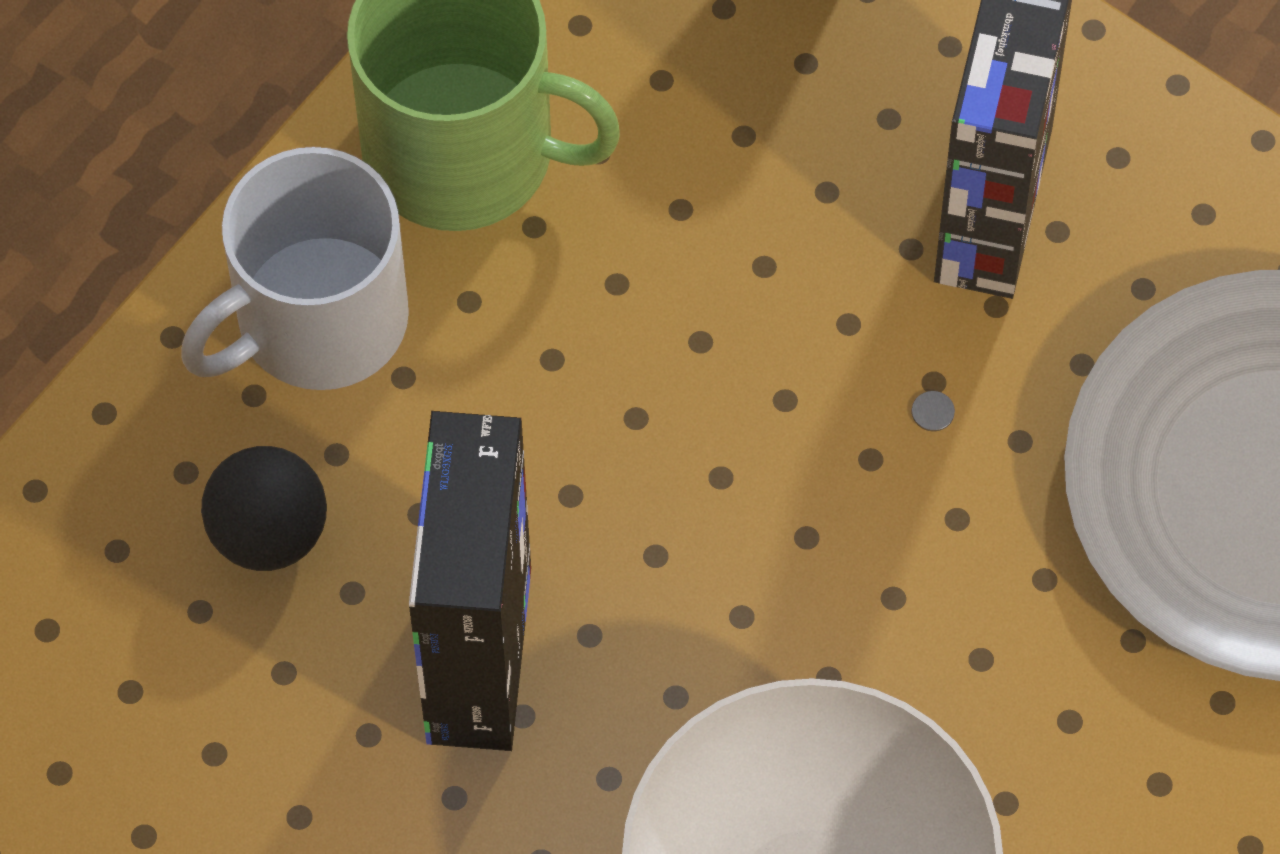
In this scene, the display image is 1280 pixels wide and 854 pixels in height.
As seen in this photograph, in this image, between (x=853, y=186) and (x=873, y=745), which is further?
(x=853, y=186)

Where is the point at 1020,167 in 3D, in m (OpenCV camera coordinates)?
(0.169, -0.115, 2.178)

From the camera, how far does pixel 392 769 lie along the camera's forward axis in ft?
7.228

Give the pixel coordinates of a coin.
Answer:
(933, 411)

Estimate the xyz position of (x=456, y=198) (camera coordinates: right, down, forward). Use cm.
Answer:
(-8.5, -10.6, 228.3)

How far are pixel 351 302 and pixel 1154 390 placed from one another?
0.374 meters

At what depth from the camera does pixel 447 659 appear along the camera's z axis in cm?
211.0

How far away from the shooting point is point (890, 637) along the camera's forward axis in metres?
2.228

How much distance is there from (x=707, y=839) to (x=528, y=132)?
0.339m

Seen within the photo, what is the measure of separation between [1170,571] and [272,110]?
1072 millimetres

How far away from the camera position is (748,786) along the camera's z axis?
2.183m

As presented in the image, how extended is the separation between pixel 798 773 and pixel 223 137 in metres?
1.073

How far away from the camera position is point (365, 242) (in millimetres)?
2299

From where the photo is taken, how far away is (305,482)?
2.208m

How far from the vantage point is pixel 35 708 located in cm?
221.6

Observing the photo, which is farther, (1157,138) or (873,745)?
(1157,138)

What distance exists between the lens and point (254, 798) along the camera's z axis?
219.8cm
